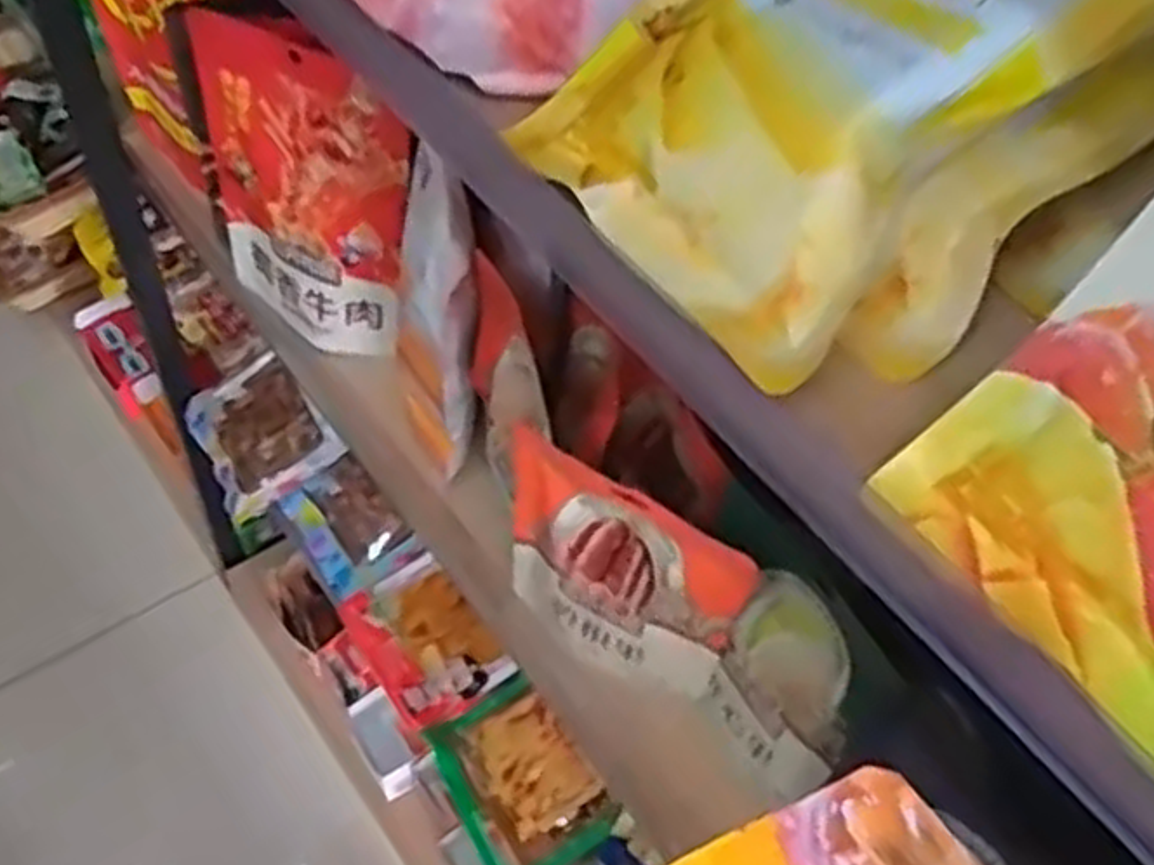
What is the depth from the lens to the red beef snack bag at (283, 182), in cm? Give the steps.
Edge pixels: (285, 18), (350, 356)
Actual size across the line of sight ≈ 22.3 cm
Size in the image = sqrt((350 - 285)^2 + (356 - 18)^2) = 344 px
Focal length ≈ 1180 px
Distance = focal length * actual size / size in the image = 1180 * 22.3 / 344 = 76.5 cm
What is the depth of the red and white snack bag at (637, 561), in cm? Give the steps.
Edge pixels: (510, 440), (762, 591)
Actual size across the line of sight ≈ 15.9 cm
Size in the image = sqrt((762 - 510)^2 + (591 - 440)^2) = 294 px
Distance = focal length * actual size / size in the image = 1180 * 15.9 / 294 = 63.8 cm
